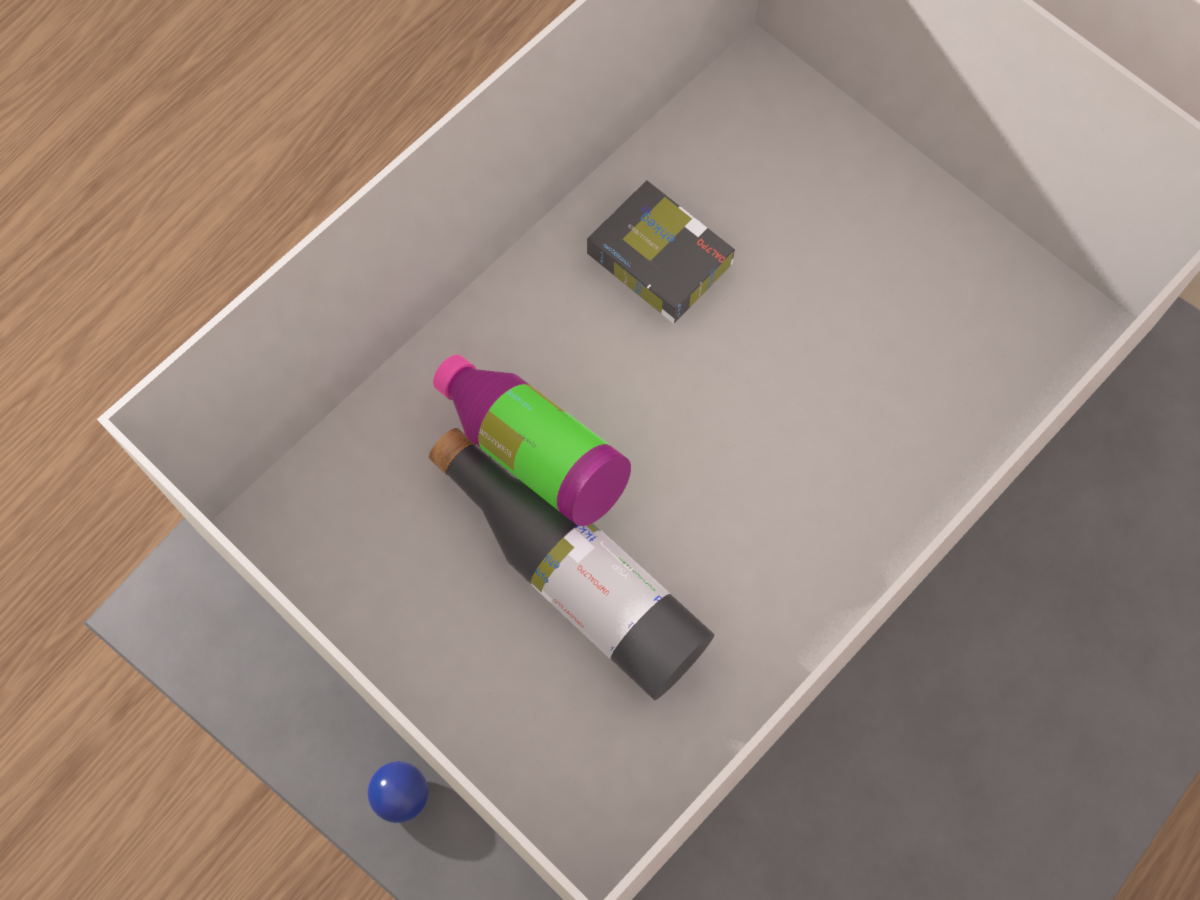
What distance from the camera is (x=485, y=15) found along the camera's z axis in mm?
2030

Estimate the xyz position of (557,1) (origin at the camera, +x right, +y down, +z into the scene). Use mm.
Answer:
(-58, -612, 2038)

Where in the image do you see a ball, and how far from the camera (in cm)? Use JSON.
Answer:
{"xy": [398, 792], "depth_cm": 96.8}

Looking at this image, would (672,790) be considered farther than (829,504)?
No

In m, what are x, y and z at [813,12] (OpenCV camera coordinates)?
(0.163, -0.334, 1.139)

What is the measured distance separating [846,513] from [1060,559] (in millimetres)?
154

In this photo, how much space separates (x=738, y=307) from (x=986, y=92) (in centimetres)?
23.3

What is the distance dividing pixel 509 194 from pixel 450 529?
244 millimetres

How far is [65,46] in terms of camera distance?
6.618 ft

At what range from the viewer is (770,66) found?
1.197m

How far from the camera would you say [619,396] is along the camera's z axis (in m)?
1.100

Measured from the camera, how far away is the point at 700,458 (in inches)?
42.66

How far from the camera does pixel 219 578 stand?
1058mm

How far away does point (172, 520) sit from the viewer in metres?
1.788

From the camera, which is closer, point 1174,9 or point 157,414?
point 157,414

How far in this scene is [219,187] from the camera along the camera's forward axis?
1942 millimetres

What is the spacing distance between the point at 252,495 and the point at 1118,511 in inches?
24.50

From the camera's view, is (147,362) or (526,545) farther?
(147,362)
